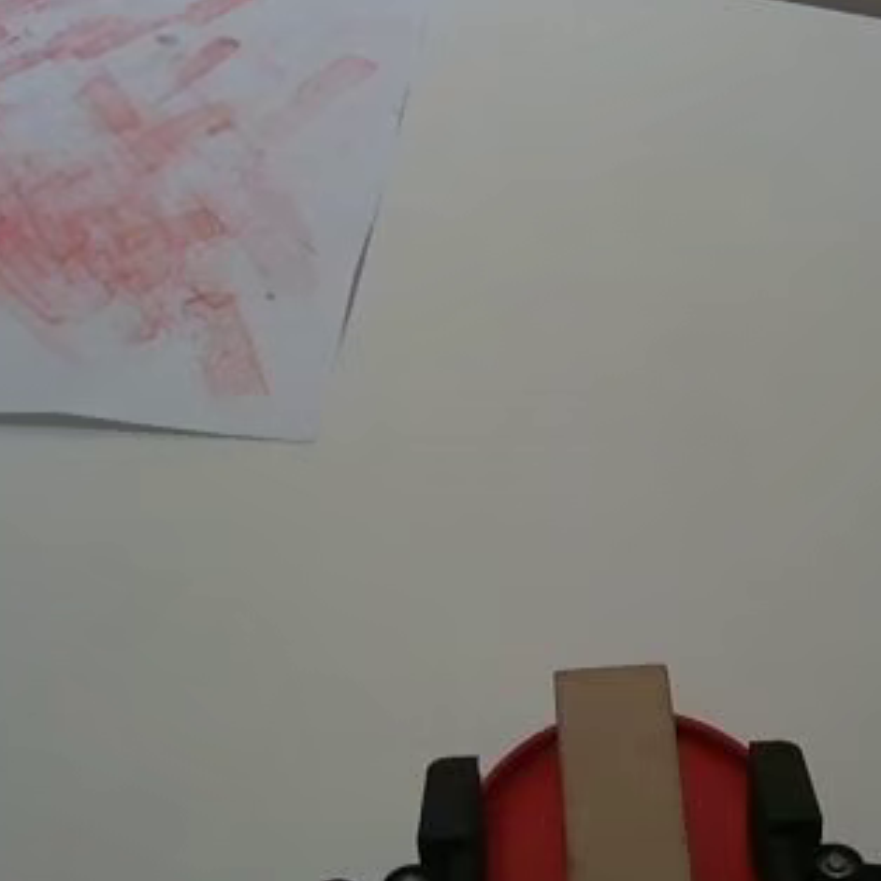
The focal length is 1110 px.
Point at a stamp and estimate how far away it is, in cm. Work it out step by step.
Pixel: (621, 823)
Opposite edges: (567, 839), (684, 830)
Apparent size = sqrt((684 - 567)**2 + (839 - 830)**2) = 117 px
True size ~ 1.6 cm
Distance from the camera = focal length * true size / apparent size = 1110 * 1.6 / 117 = 15.2 cm
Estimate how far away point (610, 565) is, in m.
0.231
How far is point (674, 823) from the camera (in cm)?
15.5
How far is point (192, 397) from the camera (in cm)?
25.7
